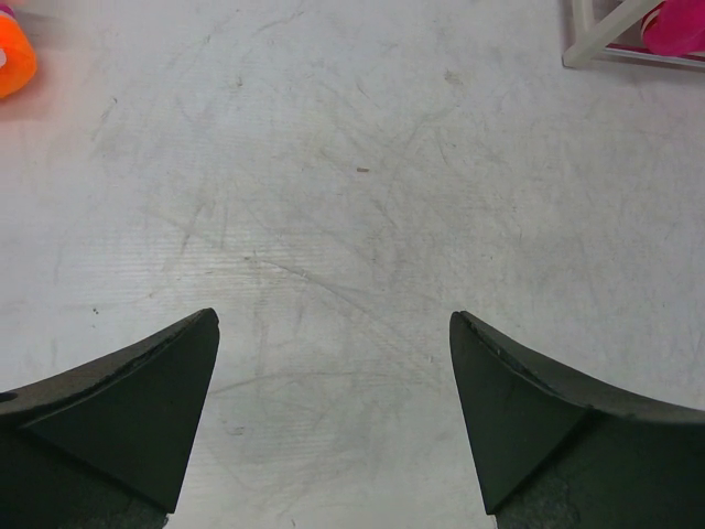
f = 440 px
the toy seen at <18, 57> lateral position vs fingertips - Left: 220 millimetres.
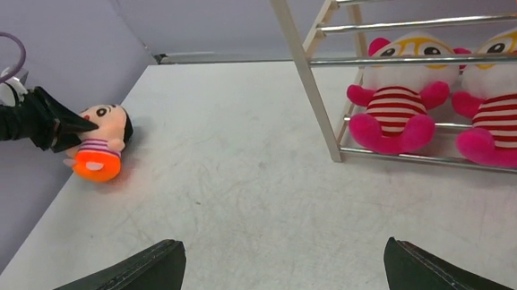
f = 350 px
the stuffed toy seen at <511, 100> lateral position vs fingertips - Right: 263 millimetres.
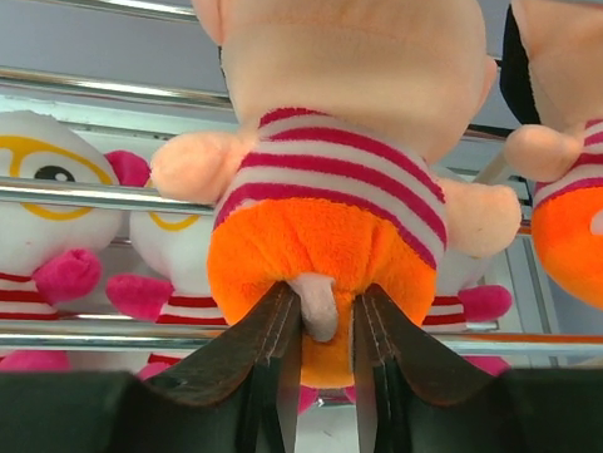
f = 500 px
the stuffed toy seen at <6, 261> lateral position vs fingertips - Left: 175 millimetres.
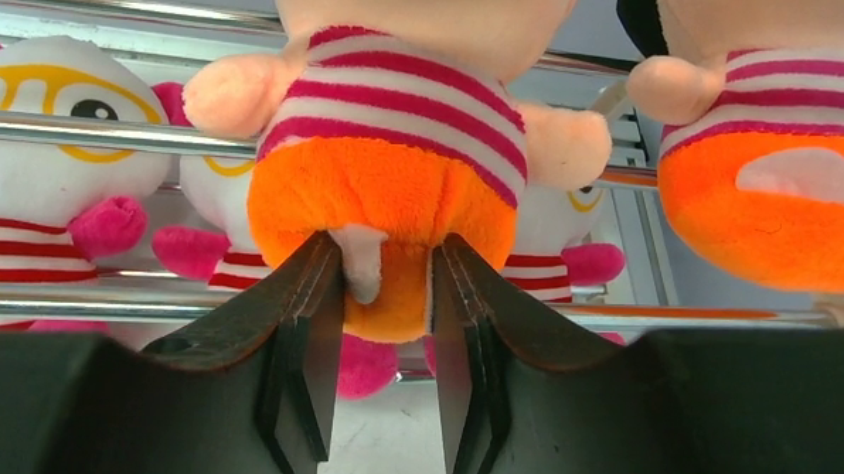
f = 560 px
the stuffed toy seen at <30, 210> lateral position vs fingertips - Left: 167 millimetres.
